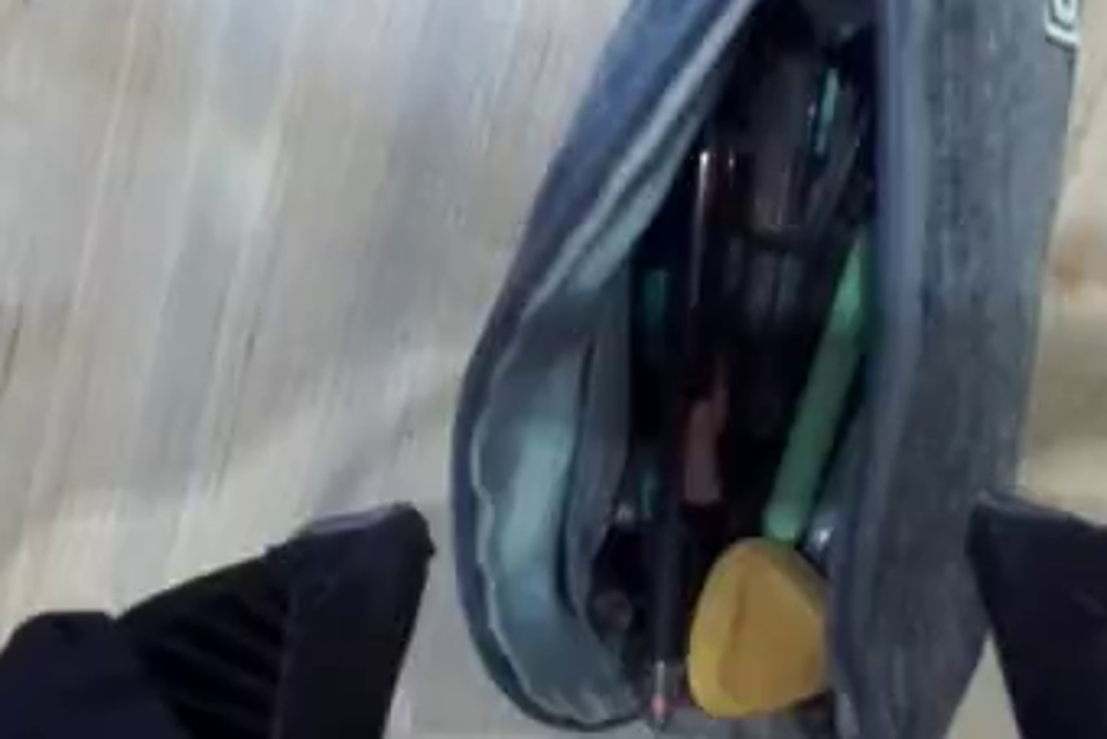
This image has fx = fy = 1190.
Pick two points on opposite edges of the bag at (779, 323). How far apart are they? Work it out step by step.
True size ≈ 10.2 cm
Edges: (505, 273), (1030, 370)
Size in the image = √((1030 − 505)² + (370 − 273)²) = 534 px
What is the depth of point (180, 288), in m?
0.30
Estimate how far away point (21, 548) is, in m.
0.32
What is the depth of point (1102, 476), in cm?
29.3
